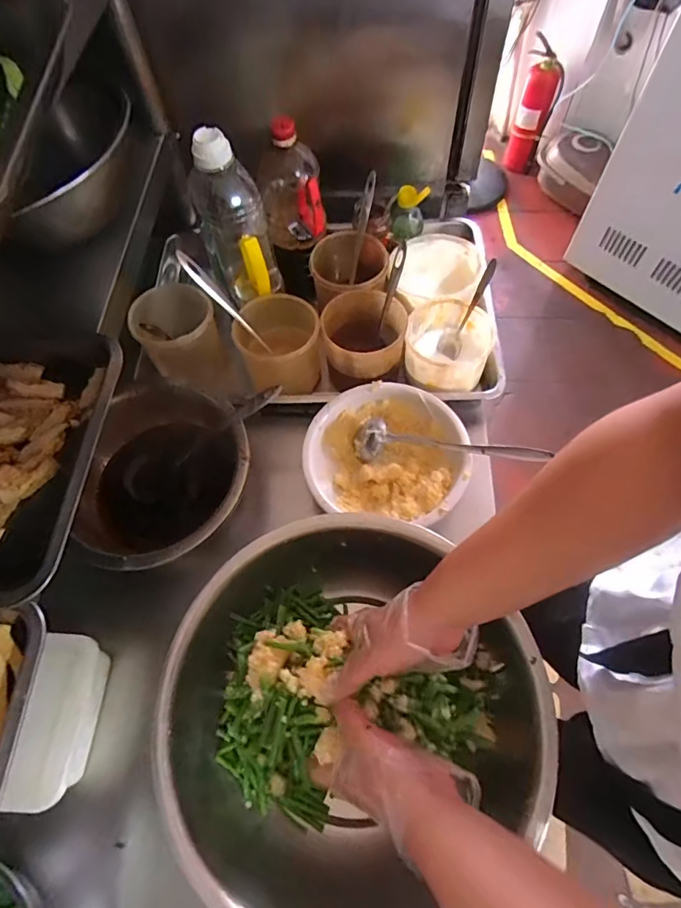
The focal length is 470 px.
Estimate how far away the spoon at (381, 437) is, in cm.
64.3
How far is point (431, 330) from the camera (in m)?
0.707
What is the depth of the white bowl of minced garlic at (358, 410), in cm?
67.8
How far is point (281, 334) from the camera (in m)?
0.691
